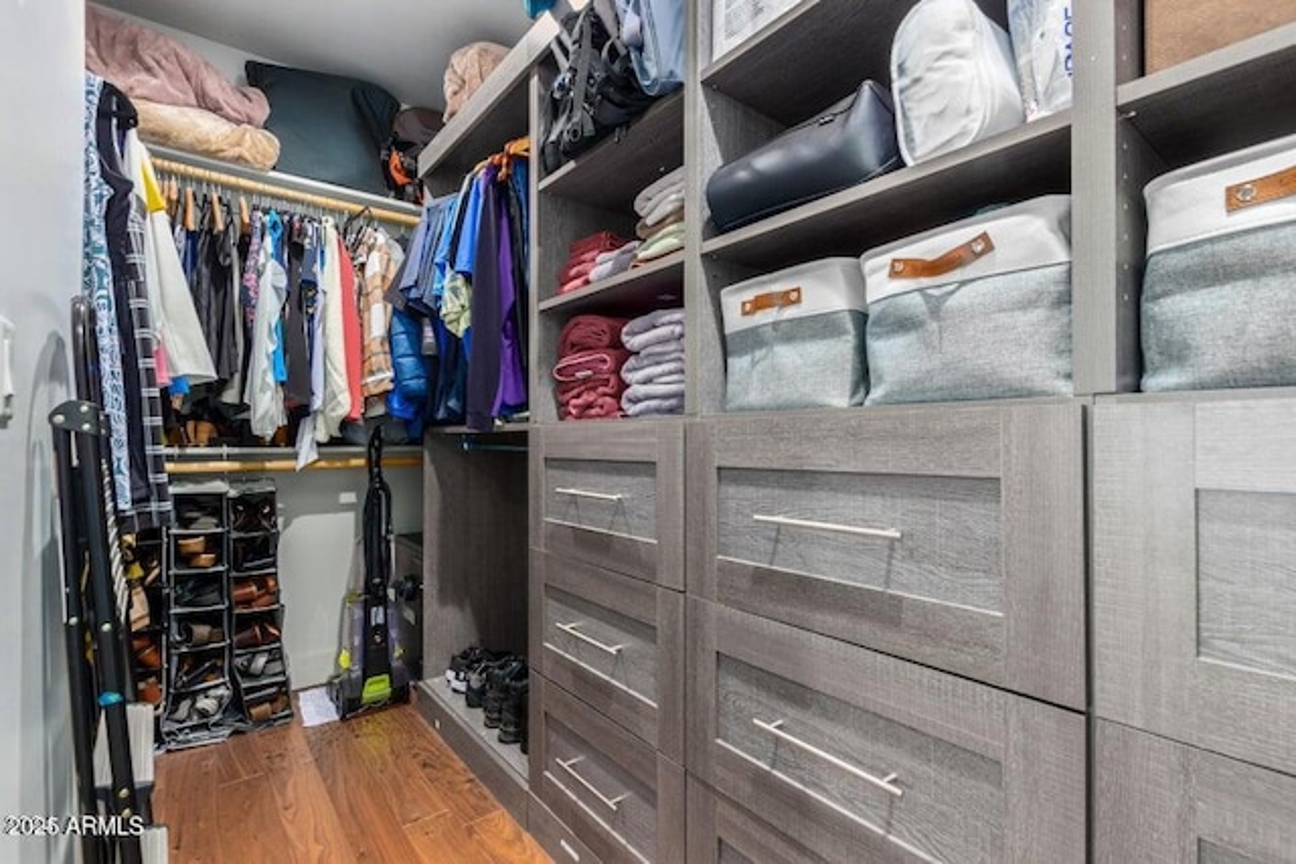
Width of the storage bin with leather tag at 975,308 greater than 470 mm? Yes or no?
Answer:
No.
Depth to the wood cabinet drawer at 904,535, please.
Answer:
Approximately 1144 mm.
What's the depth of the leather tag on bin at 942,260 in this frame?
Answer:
Approximately 1114 mm.
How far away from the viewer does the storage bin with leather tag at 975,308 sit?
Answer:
Approximately 1083 mm.
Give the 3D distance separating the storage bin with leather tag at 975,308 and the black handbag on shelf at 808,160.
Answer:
Approximately 422 mm.
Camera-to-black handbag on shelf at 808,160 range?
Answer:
Approximately 1303 mm.
